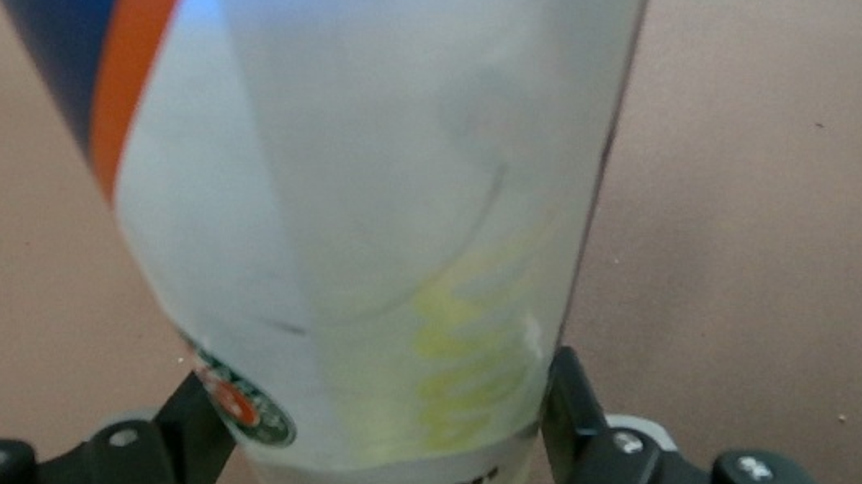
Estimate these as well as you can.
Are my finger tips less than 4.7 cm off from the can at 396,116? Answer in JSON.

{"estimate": false}

